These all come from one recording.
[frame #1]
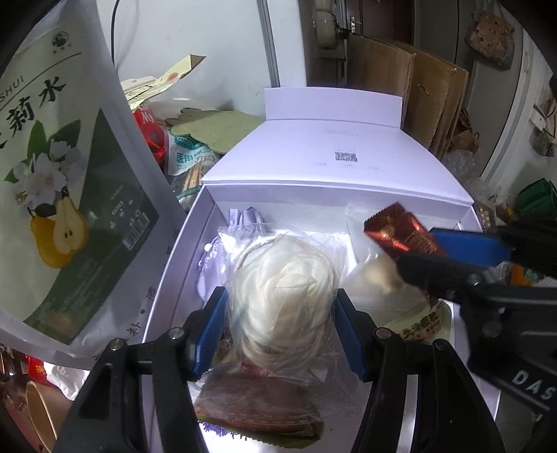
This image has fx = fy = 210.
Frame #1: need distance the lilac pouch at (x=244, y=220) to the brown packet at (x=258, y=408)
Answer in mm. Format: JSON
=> {"answer_mm": 125}
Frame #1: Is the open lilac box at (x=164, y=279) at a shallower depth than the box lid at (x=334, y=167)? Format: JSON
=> {"answer": true}
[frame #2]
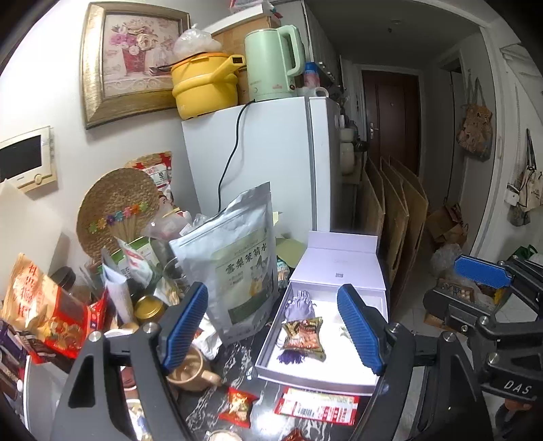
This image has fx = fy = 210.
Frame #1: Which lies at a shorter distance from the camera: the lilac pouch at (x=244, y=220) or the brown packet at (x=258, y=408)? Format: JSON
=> {"answer": "brown packet"}
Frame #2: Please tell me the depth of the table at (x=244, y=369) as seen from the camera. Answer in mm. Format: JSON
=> {"answer_mm": 335}
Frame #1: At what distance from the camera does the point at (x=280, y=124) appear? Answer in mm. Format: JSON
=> {"answer_mm": 274}
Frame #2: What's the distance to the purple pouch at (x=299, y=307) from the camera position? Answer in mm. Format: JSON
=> {"answer_mm": 414}
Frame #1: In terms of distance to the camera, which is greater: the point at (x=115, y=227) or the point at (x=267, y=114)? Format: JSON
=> {"answer": "point at (x=267, y=114)"}
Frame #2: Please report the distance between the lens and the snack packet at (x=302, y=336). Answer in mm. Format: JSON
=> {"answer_mm": 344}
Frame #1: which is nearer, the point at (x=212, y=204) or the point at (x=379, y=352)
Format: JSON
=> {"answer": "point at (x=379, y=352)"}
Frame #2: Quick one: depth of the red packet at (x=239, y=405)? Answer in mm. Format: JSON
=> {"answer_mm": 248}
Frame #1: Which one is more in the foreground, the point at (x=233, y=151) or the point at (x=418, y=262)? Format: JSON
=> {"answer": "point at (x=418, y=262)"}
